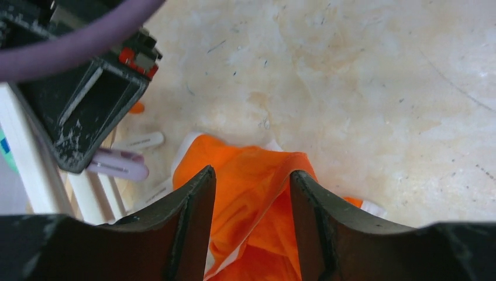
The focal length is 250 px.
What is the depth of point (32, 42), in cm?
11.5
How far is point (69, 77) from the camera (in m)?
0.134
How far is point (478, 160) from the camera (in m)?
0.167
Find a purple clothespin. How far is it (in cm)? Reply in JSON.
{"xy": [116, 163], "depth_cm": 17.4}
